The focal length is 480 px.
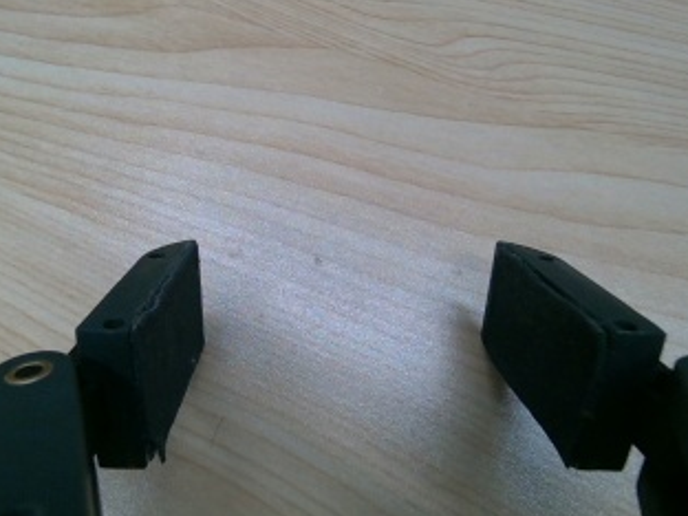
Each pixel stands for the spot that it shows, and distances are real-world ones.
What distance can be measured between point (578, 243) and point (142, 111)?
0.123 meters

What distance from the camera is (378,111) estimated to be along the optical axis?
140mm

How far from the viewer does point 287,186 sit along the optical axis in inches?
4.92

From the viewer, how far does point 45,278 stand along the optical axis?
10.7 cm

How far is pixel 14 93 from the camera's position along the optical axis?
0.135 meters

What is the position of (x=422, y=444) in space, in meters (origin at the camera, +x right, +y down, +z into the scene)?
(0.015, 0.037, 0.096)

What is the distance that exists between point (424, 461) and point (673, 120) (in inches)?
4.87

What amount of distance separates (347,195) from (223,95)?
0.050 meters

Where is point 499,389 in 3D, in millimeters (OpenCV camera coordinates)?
(32, 27, 103)

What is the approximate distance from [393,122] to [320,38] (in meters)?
0.042

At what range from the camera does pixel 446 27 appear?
0.529ft

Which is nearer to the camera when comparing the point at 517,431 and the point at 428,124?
the point at 517,431

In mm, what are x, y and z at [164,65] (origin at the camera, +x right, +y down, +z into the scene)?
(-56, -60, 145)

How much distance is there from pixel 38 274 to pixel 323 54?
0.104m

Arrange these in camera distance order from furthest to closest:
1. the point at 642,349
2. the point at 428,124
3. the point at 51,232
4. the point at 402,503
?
1. the point at 428,124
2. the point at 51,232
3. the point at 402,503
4. the point at 642,349

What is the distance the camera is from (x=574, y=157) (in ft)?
0.448

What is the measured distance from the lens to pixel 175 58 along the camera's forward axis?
0.146 metres

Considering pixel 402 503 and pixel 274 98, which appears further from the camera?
pixel 274 98

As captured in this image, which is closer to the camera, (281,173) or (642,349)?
(642,349)

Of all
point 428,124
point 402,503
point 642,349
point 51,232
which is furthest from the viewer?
point 428,124

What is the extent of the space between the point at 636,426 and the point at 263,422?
63 mm

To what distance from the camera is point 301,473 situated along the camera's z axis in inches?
3.61

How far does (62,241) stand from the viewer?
11.2cm
